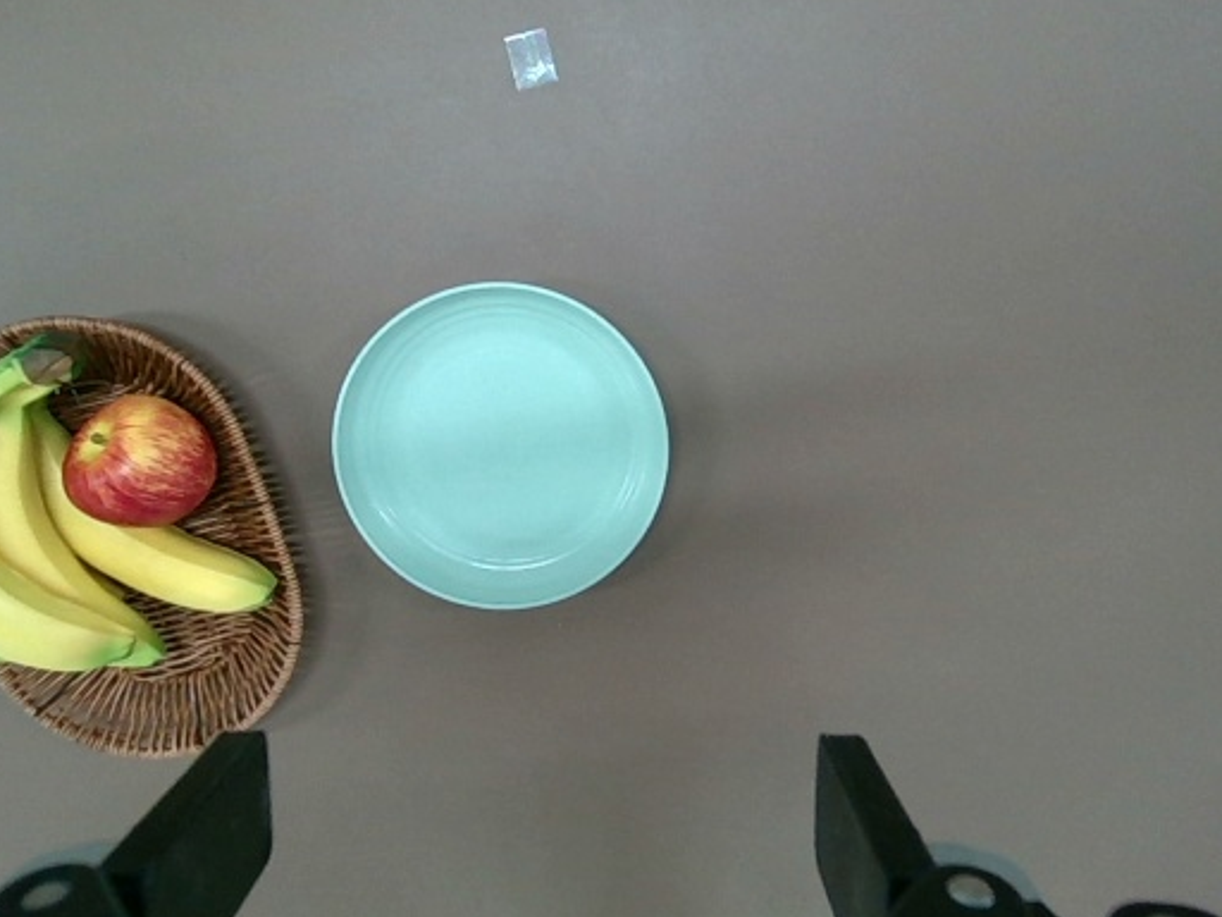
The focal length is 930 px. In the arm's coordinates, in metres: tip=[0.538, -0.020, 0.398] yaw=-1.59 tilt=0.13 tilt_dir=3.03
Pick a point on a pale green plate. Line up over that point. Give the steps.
Pale green plate: at (497, 431)
Going straight down, the gripper lands at: (594, 361)
Gap right in the image ≈ -0.060 m
Gap up in the image ≈ -0.042 m
Image right, in the arm's axes = (cos(yaw), sin(yaw)) = (cos(-1.59), sin(-1.59)) = (-0.019, -1.000)
Image up, in the arm's axes = (-sin(yaw), cos(yaw)) = (1.000, -0.019)
Move = gap right × image right + gap up × image up = -0.060 × (-0.019, -1.000) + (-0.042) × (1.000, -0.019) = (-0.041, 0.061) m
New position = tip + move = (0.538, -0.020) + (-0.041, 0.061) = (0.497, 0.041) m
Length of the move = √((-0.041)² + 0.061²) = 0.073 m
Lined up already (within 0.02 m)? 0.073 ≥ 0.02, so no
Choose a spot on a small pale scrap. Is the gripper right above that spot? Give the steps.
Small pale scrap: at (531, 53)
Going straight down, the gripper lands at: (594, 361)
Gap right in the image ≈ -0.032 m
Gap up in the image ≈ 0.176 m
Image right, in the arm's axes = (cos(yaw), sin(yaw)) = (cos(-1.59), sin(-1.59)) = (-0.019, -1.000)
Image up, in the arm's axes = (-sin(yaw), cos(yaw)) = (1.000, -0.019)
Move = gap right × image right + gap up × image up = -0.032 × (-0.019, -1.000) + 0.176 × (1.000, -0.019) = (0.177, 0.029) m
New position = tip + move = (0.538, -0.020) + (0.177, 0.029) = (0.715, 0.009) m
Length of the move = √(0.177² + 0.029²) = 0.179 m
Lined up (within 0.02 m)? 0.179 ≥ 0.02, so no
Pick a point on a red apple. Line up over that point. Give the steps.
Red apple: at (137, 466)
Going straight down, the gripper lands at: (594, 361)
Gap right in the image ≈ -0.244 m
Gap up in the image ≈ -0.039 m
Image right, in the arm's axes = (cos(yaw), sin(yaw)) = (cos(-1.59), sin(-1.59)) = (-0.019, -1.000)
Image up, in the arm's axes = (-sin(yaw), cos(yaw)) = (1.000, -0.019)
Move = gap right × image right + gap up × image up = -0.244 × (-0.019, -1.000) + (-0.039) × (1.000, -0.019) = (-0.034, 0.245) m
New position = tip + move = (0.538, -0.020) + (-0.034, 0.245) = (0.504, 0.225) m
Length of the move = √((-0.034)² + 0.245²) = 0.247 m
Lined up already (within 0.02 m)? 0.247 ≥ 0.02, so no
